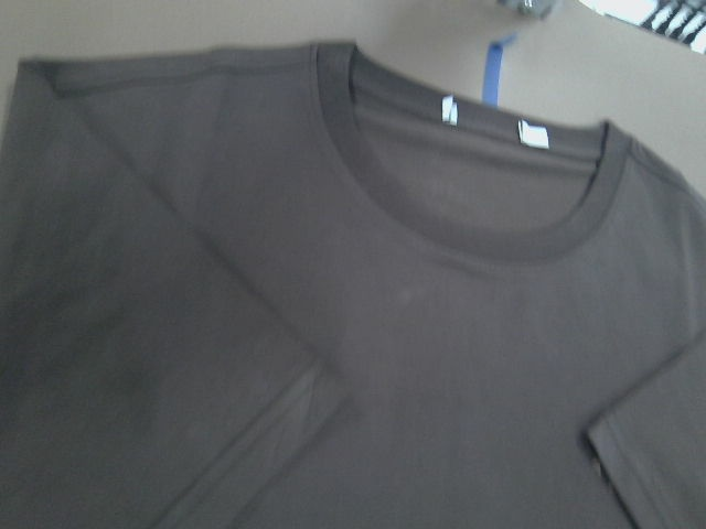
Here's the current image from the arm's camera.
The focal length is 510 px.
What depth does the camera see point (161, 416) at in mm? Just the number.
215

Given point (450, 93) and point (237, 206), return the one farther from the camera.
point (450, 93)

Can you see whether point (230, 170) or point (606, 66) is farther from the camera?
point (606, 66)

